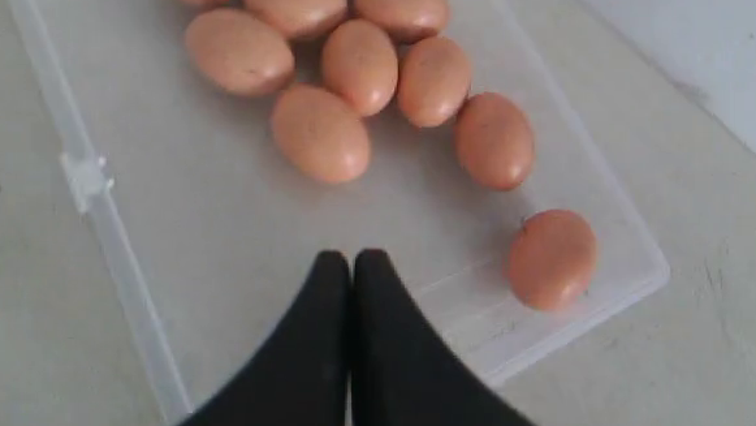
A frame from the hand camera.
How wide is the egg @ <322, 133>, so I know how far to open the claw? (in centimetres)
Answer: About 5.6 cm.
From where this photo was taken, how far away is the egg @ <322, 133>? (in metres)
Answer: The camera is 0.307 m from the egg @ <322, 133>.
